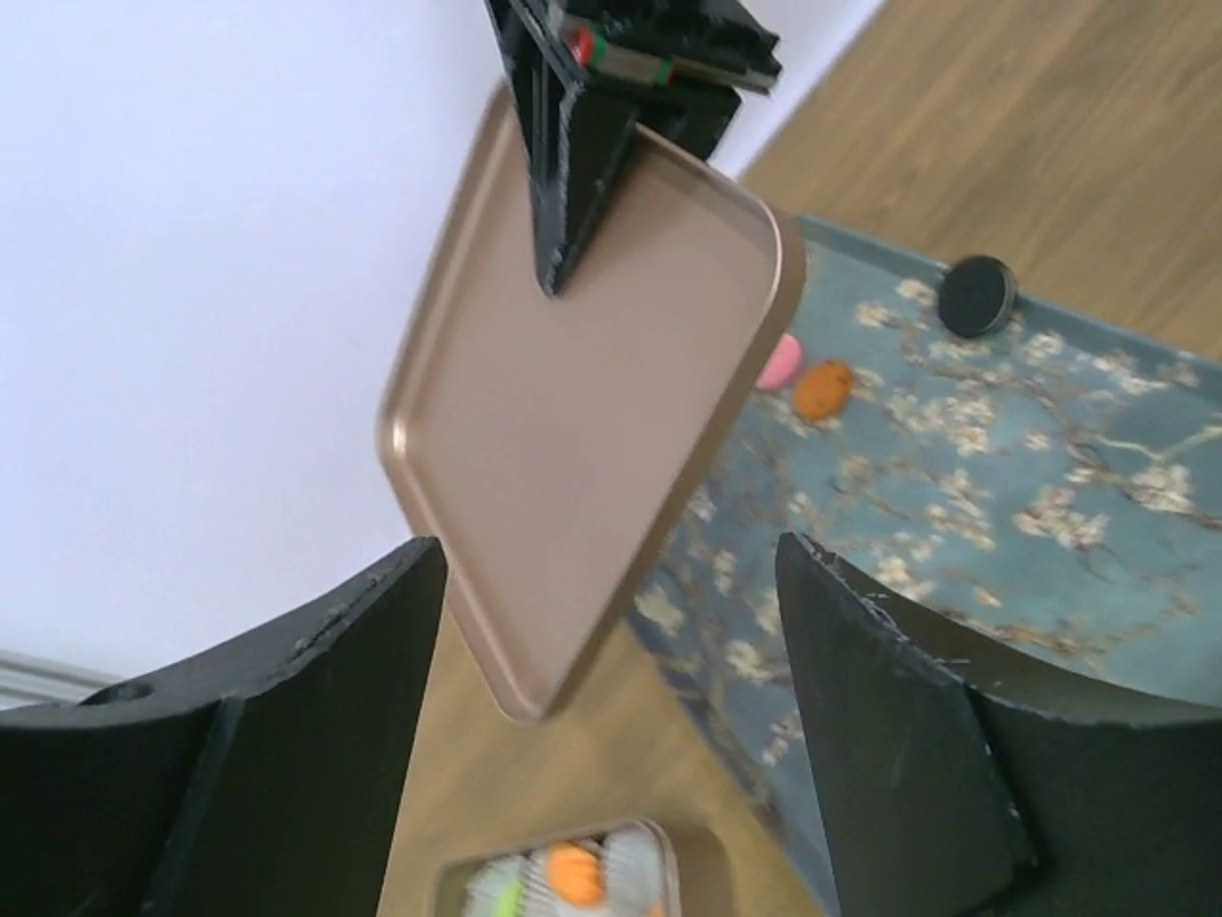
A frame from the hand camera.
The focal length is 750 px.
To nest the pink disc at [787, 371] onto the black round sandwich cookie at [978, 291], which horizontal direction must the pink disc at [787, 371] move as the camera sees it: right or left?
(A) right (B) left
A
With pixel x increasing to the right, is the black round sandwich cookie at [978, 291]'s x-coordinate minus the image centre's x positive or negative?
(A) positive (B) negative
A
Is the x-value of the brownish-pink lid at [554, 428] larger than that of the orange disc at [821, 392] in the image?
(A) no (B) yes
A
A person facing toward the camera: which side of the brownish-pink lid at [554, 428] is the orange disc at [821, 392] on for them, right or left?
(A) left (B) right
A
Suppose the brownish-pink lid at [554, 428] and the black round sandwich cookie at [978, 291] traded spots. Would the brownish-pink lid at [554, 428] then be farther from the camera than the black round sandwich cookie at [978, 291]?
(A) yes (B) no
A
